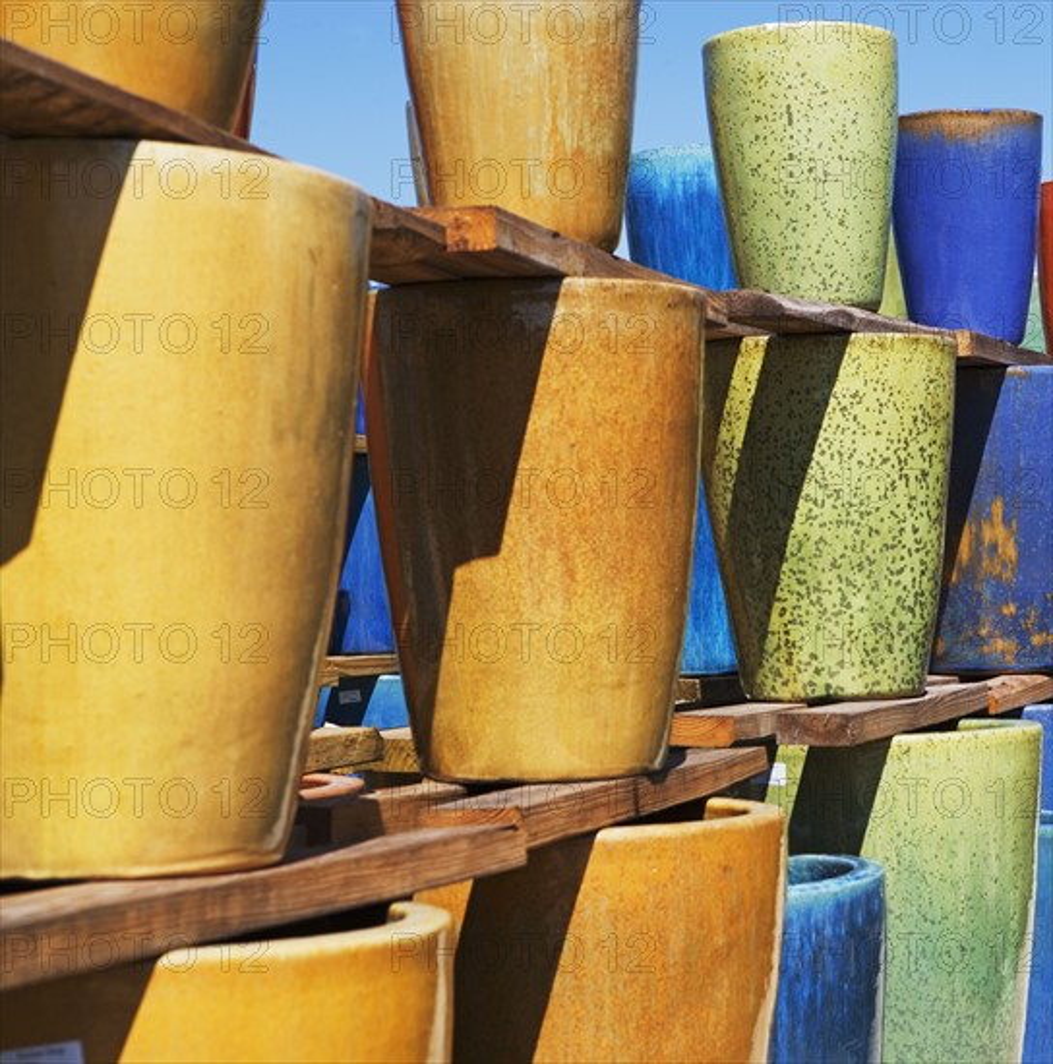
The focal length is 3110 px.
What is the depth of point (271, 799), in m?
3.305
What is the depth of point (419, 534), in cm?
386.5
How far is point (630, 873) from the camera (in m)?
3.761
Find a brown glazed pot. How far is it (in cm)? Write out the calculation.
Location: (537, 519)
Opposite edges: (533, 283), (541, 778)
Size in the image = sqrt((541 - 533)^2 + (778 - 283)^2) = 495 px
Actual size: about 61.2 cm
Depth = focal length * actual size / size in the image = 3110 * 61.2 / 495 = 384.5 cm
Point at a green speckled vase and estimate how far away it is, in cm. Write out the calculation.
Location: (831, 507)
Opposite edges: (823, 337), (835, 697)
Size in the image = sqrt((835 - 823)^2 + (697 - 337)^2) = 360 px
Actual size: about 54.9 cm
Depth = focal length * actual size / size in the image = 3110 * 54.9 / 360 = 474.3 cm
